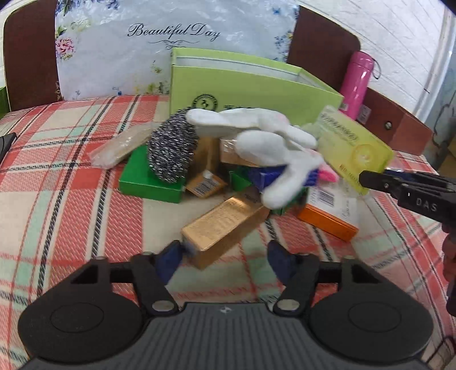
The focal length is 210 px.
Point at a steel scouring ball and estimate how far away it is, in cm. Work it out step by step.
Location: (172, 151)
Opposite edges: (150, 136), (195, 150)
Span in pixels = sqrt((195 - 150)^2 + (150 - 136)^2) = 47 px
True span ≈ 4.2 cm
Distance from the camera = focal length * true span / span in pixels = 210 * 4.2 / 47 = 18.8 cm
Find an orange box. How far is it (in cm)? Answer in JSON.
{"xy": [331, 216], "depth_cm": 19.3}
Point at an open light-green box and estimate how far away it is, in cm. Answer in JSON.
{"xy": [251, 85], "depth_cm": 26.3}
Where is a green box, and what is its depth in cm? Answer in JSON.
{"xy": [142, 179], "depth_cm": 18.4}
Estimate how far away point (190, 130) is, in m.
0.18
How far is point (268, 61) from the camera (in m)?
0.38
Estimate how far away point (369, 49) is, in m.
0.40
